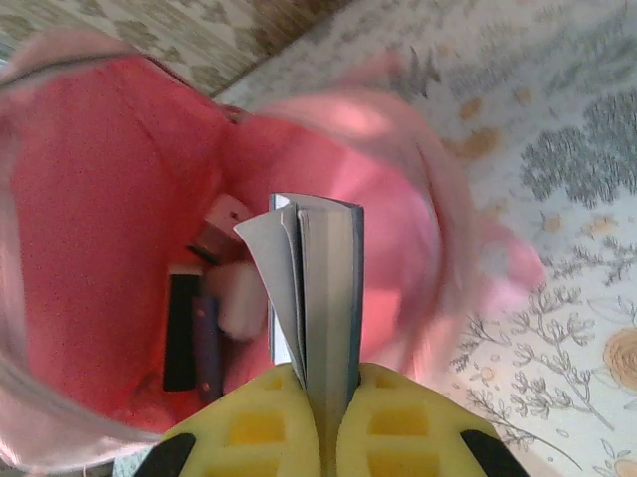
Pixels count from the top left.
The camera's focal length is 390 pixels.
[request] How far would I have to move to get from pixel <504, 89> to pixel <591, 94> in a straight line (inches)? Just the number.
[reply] 2.8
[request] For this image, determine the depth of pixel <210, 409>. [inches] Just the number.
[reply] 2.7
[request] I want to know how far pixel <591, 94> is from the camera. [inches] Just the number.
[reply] 11.5
